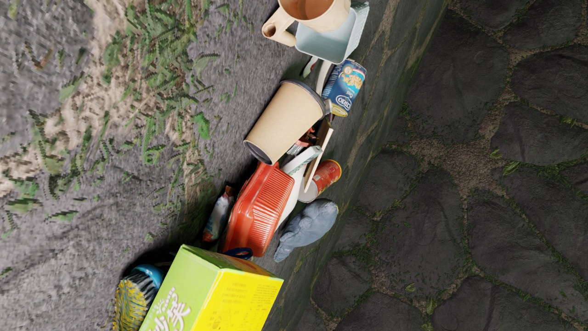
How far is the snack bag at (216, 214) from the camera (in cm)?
67.8
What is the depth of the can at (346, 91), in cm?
95.6
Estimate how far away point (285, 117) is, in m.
0.642
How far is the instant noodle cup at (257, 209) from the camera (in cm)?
73.6
